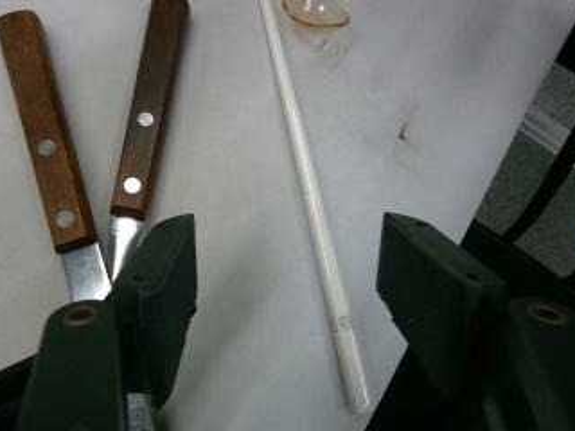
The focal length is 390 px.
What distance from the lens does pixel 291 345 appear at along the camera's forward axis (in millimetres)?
143

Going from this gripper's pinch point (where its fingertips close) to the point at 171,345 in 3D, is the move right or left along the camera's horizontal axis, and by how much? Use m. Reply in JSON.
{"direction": "left", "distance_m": 0.024}

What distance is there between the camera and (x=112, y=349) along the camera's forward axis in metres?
0.055

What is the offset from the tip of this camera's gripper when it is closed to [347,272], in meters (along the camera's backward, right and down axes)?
(-0.043, 0.022, 0.015)

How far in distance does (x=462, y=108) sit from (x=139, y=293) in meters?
0.182

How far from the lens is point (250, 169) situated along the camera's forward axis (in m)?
0.159

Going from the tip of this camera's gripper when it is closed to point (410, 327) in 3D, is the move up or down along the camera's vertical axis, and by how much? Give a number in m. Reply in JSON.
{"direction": "down", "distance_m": 0.018}

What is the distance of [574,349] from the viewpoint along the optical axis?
0.193ft

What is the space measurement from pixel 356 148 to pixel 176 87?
81 millimetres

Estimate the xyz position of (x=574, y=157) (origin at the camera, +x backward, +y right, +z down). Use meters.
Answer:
(-0.275, 0.192, -0.039)

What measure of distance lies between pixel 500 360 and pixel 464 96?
0.161 m

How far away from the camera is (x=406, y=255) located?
92 millimetres

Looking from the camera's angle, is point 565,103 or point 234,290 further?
point 565,103

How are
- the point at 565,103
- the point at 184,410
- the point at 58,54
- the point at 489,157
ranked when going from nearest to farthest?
the point at 184,410, the point at 58,54, the point at 489,157, the point at 565,103

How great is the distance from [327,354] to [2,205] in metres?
0.130

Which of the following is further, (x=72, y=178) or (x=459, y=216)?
(x=459, y=216)

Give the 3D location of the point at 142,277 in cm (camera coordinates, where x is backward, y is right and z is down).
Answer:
(-7.1, -2.7, 1.2)

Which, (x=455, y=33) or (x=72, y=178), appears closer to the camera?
(x=72, y=178)

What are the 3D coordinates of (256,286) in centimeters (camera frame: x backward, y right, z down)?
(-14.6, -1.2, 2.7)

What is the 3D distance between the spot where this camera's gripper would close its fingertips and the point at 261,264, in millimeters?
38

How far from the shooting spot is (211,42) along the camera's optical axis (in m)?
0.171

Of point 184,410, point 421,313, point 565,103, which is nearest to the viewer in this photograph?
point 421,313

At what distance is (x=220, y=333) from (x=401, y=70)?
147mm

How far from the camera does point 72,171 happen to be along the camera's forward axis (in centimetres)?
13.1

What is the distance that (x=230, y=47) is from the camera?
17.3 cm

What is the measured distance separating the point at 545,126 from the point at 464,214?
3.593 ft

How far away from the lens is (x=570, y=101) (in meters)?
1.128
